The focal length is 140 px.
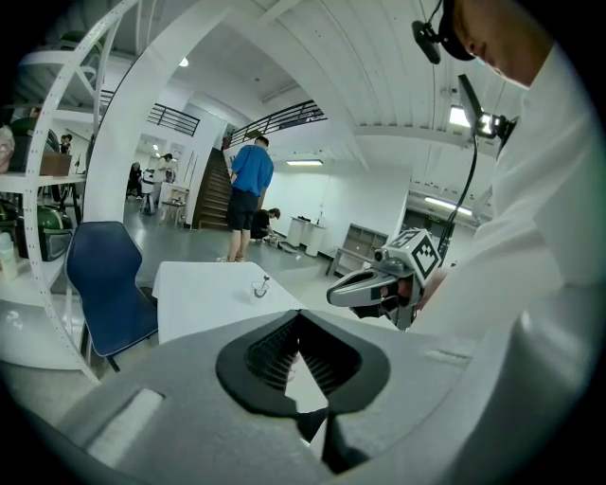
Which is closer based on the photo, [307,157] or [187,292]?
[187,292]

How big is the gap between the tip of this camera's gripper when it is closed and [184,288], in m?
0.69

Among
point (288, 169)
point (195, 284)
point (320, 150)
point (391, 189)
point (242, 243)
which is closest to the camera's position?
point (195, 284)

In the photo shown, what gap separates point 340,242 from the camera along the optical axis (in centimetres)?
337.0

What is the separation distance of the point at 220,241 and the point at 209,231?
1.793 ft

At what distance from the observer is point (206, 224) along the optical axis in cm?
277.8

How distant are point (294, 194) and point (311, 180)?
2.109 ft

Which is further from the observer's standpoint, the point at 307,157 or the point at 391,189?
the point at 307,157

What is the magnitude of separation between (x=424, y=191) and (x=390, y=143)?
185.8cm

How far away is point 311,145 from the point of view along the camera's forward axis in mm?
2875

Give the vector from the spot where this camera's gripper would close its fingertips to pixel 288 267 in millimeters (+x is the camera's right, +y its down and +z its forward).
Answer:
(-216, 382, 2168)

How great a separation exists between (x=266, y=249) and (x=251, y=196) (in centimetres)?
144.7

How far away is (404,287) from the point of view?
0.19m

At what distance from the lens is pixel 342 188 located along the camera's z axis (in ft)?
11.21

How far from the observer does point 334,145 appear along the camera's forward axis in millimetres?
2632

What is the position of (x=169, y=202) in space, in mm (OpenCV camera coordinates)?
(-2475, -728, 2088)

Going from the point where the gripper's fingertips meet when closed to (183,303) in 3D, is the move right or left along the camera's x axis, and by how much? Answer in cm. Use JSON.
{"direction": "left", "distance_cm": 47.5}

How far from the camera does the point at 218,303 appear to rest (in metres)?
0.54

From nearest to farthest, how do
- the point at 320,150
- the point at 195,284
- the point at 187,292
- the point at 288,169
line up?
the point at 187,292 < the point at 195,284 < the point at 320,150 < the point at 288,169

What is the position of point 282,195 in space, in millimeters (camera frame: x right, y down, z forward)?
(-596, -1452, 4447)

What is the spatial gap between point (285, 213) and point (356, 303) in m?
4.29

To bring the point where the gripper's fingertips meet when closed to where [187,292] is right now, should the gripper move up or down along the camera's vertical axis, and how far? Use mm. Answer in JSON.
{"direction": "down", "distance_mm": 173}

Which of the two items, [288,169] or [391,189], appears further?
[288,169]

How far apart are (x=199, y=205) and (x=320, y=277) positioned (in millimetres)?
2855

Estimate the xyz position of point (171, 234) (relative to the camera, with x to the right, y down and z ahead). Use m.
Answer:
(-2.116, -0.103, 1.869)

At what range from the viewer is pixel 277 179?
4.61m

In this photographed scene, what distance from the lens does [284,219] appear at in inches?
170.67
